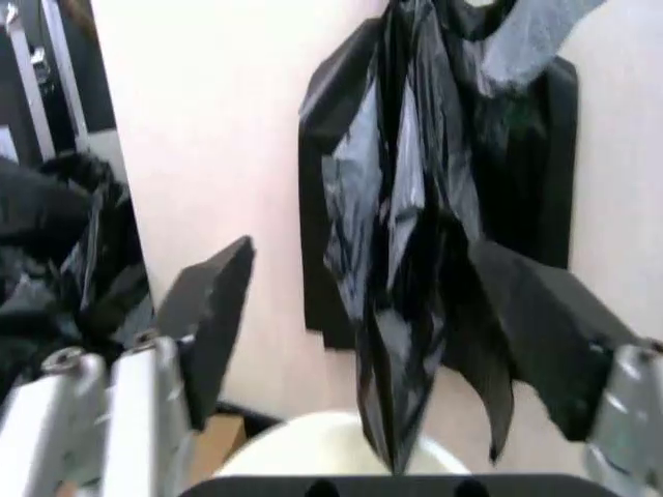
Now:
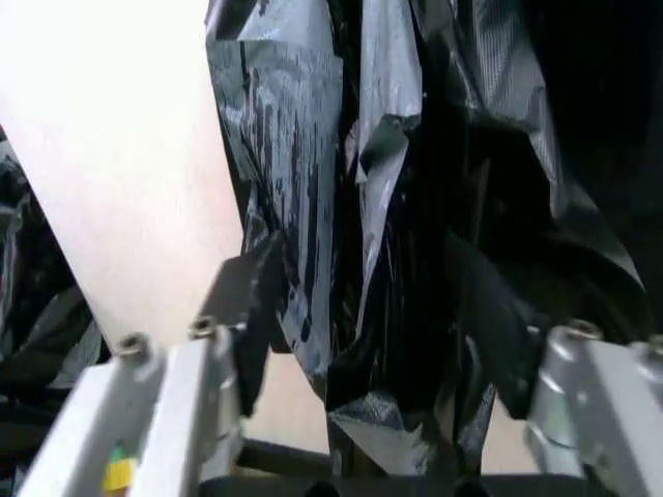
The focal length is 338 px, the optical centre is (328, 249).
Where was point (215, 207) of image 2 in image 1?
[272, 220]
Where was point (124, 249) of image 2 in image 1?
[192, 239]
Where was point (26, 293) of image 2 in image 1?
[105, 259]
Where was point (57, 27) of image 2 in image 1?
[179, 77]
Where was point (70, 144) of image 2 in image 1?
[167, 155]
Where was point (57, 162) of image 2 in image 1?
[152, 165]
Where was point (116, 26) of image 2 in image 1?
[224, 86]
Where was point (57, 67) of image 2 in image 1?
[171, 102]
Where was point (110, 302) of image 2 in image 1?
[168, 279]
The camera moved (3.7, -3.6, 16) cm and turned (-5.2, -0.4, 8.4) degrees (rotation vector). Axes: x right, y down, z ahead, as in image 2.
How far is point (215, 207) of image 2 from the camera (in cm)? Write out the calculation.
In image 1: (272, 220)
Lens distortion: small, but non-square pixels can throw off triangulation
Estimated depth ≈ 40.7 cm
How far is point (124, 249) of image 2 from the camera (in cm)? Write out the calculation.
In image 1: (192, 239)
Lens distortion: small
With the camera's turn undone = (192, 239) rotated by (5.2, 0.4, -8.4) degrees = (192, 228)
Shift in x = 192 − 124 = 68 px
Pixels from centre = 192 − 328 = -136 px
Depth = (focal length × move right − pixels from centre × move ahead) / shift = (338 × 3.7 − (-136) × 16) / 68 = (1250.6 − (-2176)) / 68 = 3426.6 / 68 = 50.4 cm
